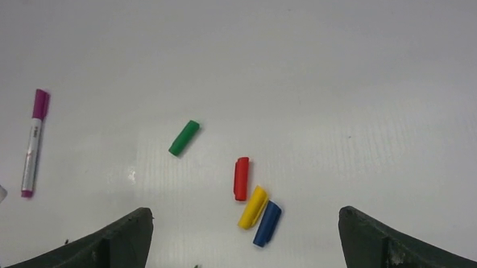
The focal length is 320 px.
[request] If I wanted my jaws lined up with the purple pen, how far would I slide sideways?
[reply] 26.1 cm left or so.
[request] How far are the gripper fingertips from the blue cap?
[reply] It measures 14.0 cm.
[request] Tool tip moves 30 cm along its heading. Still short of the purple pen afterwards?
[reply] no
